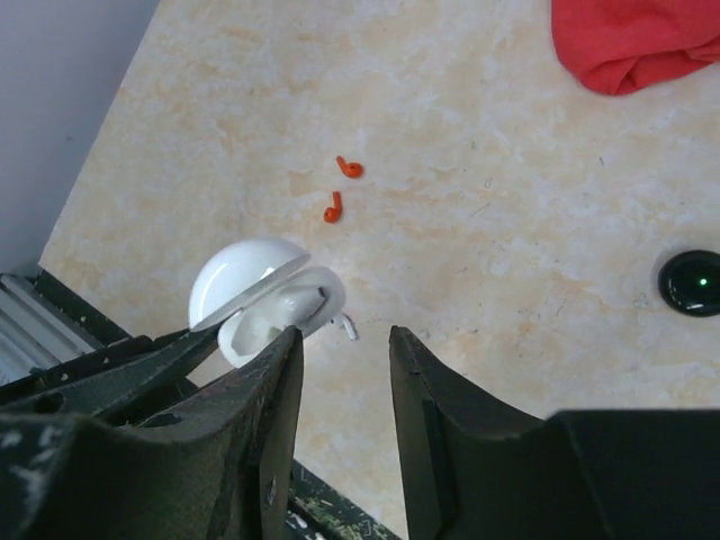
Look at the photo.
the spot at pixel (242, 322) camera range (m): 0.15
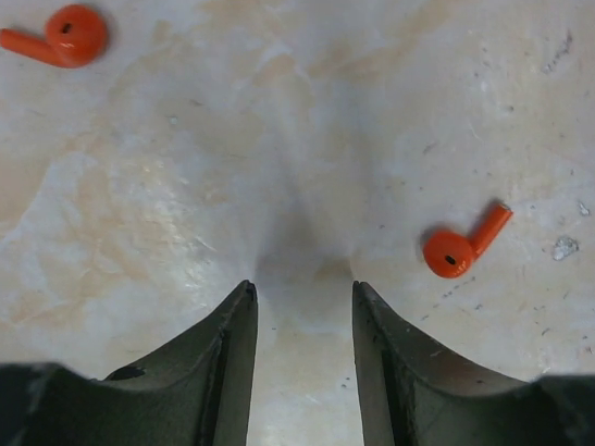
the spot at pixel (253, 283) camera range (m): 0.16
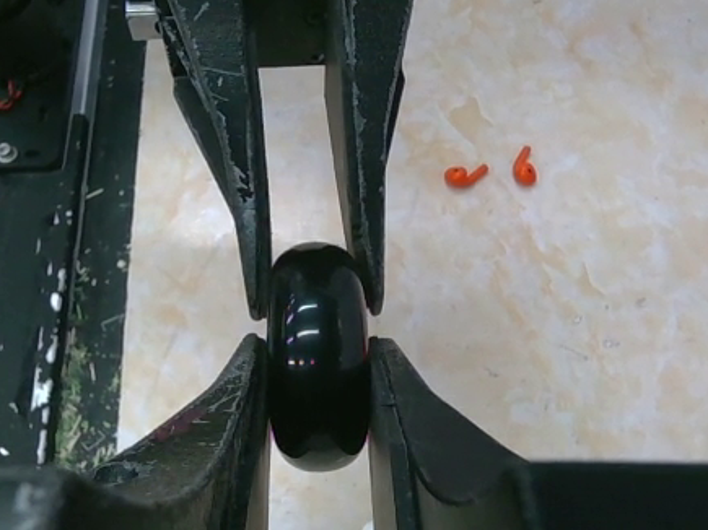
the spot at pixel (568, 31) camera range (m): 0.51
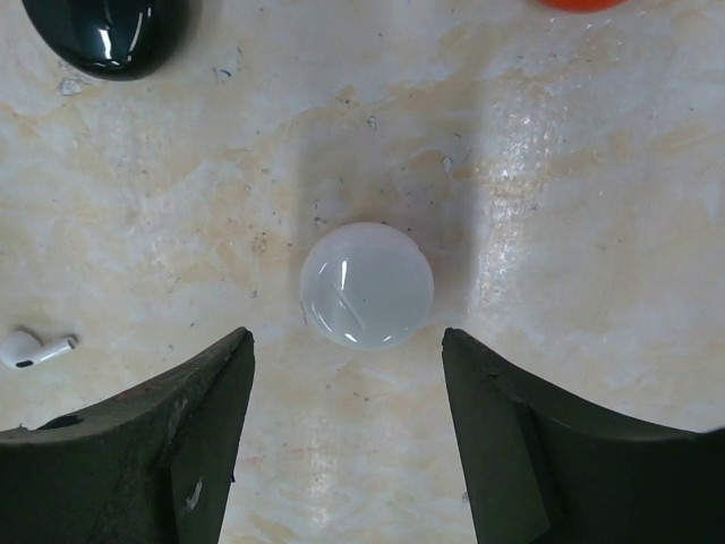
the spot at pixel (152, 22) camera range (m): 0.13
